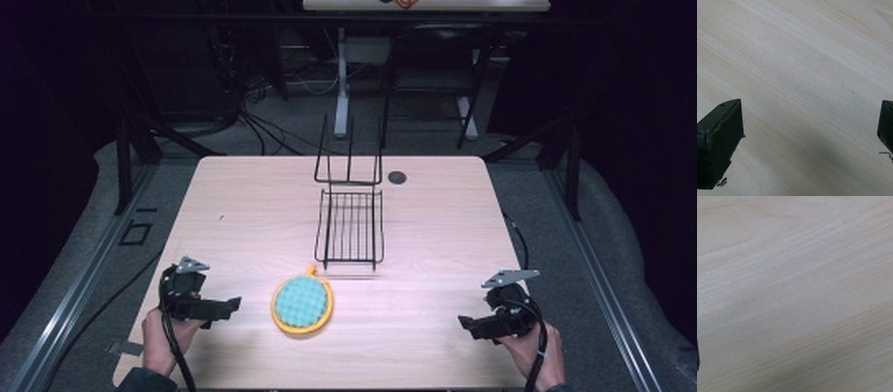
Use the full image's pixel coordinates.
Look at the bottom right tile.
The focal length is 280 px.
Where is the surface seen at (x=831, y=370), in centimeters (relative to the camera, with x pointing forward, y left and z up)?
(14.4, -1.9, -4.0)

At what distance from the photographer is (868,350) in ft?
0.487

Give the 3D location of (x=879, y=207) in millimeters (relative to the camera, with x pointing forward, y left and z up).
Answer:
(181, -55, 57)

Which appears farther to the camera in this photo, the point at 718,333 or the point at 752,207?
the point at 752,207

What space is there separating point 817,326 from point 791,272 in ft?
0.115

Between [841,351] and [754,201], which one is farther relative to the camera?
[754,201]

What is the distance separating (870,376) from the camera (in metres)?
0.144

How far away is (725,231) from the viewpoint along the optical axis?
0.556 ft

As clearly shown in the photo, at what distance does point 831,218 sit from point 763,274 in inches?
2.25

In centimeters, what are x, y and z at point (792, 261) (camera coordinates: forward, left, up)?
(16.5, 0.1, 1.9)

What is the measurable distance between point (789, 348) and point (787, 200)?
94mm

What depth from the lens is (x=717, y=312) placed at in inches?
5.96

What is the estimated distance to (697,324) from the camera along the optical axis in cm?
14.8

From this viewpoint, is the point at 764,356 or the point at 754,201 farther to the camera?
the point at 754,201

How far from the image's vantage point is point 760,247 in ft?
0.548

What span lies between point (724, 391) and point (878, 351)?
0.268 feet

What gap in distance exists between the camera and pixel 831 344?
149mm

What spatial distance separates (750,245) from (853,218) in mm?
67

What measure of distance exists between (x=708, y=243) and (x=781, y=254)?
0.044 m

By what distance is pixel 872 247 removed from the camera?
0.171m

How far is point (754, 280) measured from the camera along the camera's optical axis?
15.9 centimetres
